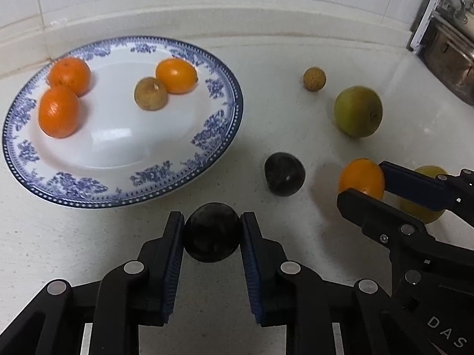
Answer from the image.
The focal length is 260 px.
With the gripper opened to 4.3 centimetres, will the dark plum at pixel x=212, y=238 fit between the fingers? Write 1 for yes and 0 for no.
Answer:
1
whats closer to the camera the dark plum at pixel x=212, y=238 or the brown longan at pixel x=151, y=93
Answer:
The dark plum
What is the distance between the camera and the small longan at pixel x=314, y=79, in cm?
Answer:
25 centimetres
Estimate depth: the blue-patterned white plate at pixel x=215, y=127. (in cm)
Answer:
19 centimetres
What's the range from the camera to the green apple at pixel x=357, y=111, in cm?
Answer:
20 centimetres
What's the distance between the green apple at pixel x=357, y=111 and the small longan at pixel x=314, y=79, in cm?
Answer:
7 centimetres
